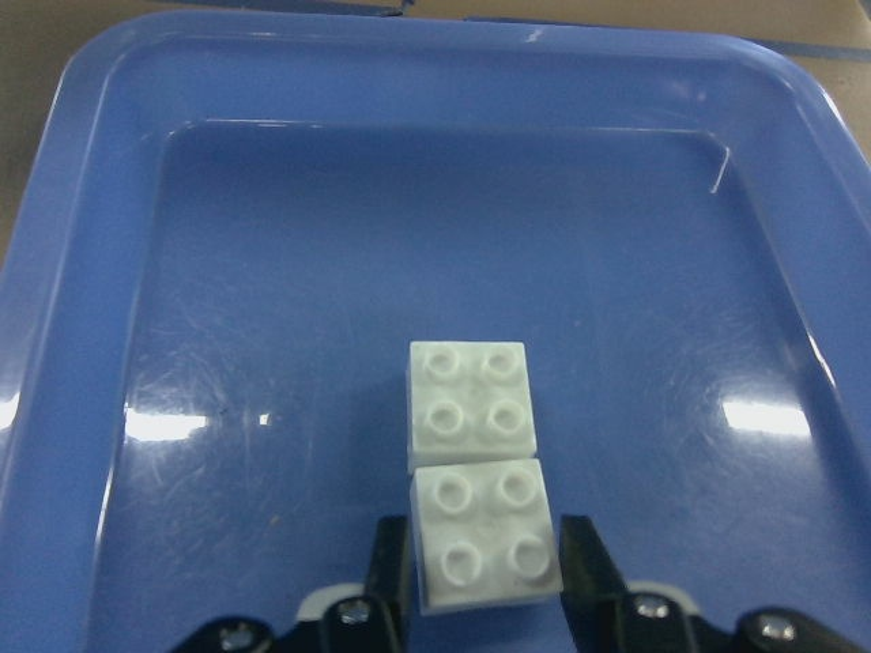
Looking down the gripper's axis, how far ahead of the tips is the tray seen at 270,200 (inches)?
~2.6 in
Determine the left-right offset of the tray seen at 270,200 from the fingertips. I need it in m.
0.070 m left
